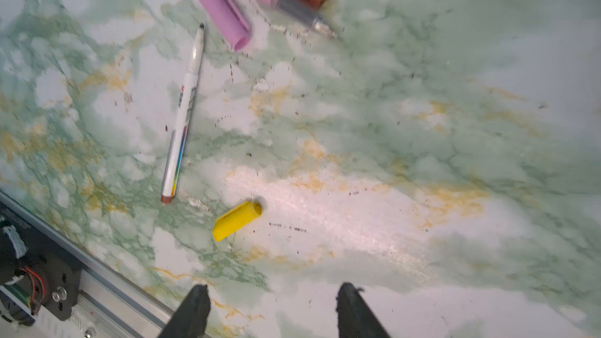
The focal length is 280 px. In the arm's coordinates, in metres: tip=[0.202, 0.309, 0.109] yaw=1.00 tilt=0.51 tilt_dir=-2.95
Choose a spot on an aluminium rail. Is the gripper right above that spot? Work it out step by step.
Aluminium rail: at (118, 313)
Going straight down, the gripper lands at: (320, 207)
Gap right in the image ≈ -0.199 m
Gap up in the image ≈ -0.124 m
Image right, in the arm's axes = (cos(yaw), sin(yaw)) = (cos(1.00), sin(1.00)) = (0.540, 0.841)
Image up, in the arm's axes = (-sin(yaw), cos(yaw)) = (-0.841, 0.540)
Move = gap right * image right + gap up * image up = -0.199 * (0.540, 0.841) + (-0.124) * (-0.841, 0.540) = (-0.003, -0.234) m
New position = tip + move = (0.202, 0.309) + (-0.003, -0.234) = (0.199, 0.075) m
Length of the move = sqrt((-0.003)^2 + (-0.234)^2) = 0.234 m
Lined up (within 0.02 m)? 0.234 >= 0.02, so no
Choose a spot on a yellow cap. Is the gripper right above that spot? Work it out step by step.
Yellow cap: at (237, 220)
Going straight down, the gripper lands at: (320, 207)
Gap right in the image ≈ -0.058 m
Gap up in the image ≈ -0.012 m
Image right, in the arm's axes = (cos(yaw), sin(yaw)) = (cos(1.00), sin(1.00)) = (0.540, 0.841)
Image up, in the arm's axes = (-sin(yaw), cos(yaw)) = (-0.841, 0.540)
Move = gap right * image right + gap up * image up = -0.058 * (0.540, 0.841) + (-0.012) * (-0.841, 0.540) = (-0.021, -0.055) m
New position = tip + move = (0.202, 0.309) + (-0.021, -0.055) = (0.181, 0.254) m
Length of the move = sqrt((-0.021)^2 + (-0.055)^2) = 0.059 m
Lined up (within 0.02 m)? 0.059 >= 0.02, so no
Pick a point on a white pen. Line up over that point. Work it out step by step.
White pen: at (184, 115)
Going straight down, the gripper lands at: (320, 207)
Gap right in the image ≈ -0.099 m
Gap up in the image ≈ 0.058 m
Image right, in the arm's axes = (cos(yaw), sin(yaw)) = (cos(1.00), sin(1.00)) = (0.540, 0.841)
Image up, in the arm's axes = (-sin(yaw), cos(yaw)) = (-0.841, 0.540)
Move = gap right * image right + gap up * image up = -0.099 * (0.540, 0.841) + 0.058 * (-0.841, 0.540) = (-0.102, -0.052) m
New position = tip + move = (0.202, 0.309) + (-0.102, -0.052) = (0.100, 0.257) m
Length of the move = sqrt((-0.102)^2 + (-0.052)^2) = 0.114 m
Lined up to begin with (within 0.02 m)? 0.114 >= 0.02, so no
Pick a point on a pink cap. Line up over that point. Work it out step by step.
Pink cap: at (217, 7)
Going straight down, the gripper lands at: (320, 207)
Gap right in the image ≈ -0.066 m
Gap up in the image ≈ 0.124 m
Image right, in the arm's axes = (cos(yaw), sin(yaw)) = (cos(1.00), sin(1.00)) = (0.540, 0.841)
Image up, in the arm's axes = (-sin(yaw), cos(yaw)) = (-0.841, 0.540)
Move = gap right * image right + gap up * image up = -0.066 * (0.540, 0.841) + 0.124 * (-0.841, 0.540) = (-0.140, 0.011) m
New position = tip + move = (0.202, 0.309) + (-0.140, 0.011) = (0.062, 0.320) m
Length of the move = sqrt((-0.140)^2 + 0.011^2) = 0.140 m
Lined up to begin with (within 0.02 m)? 0.140 >= 0.02, so no
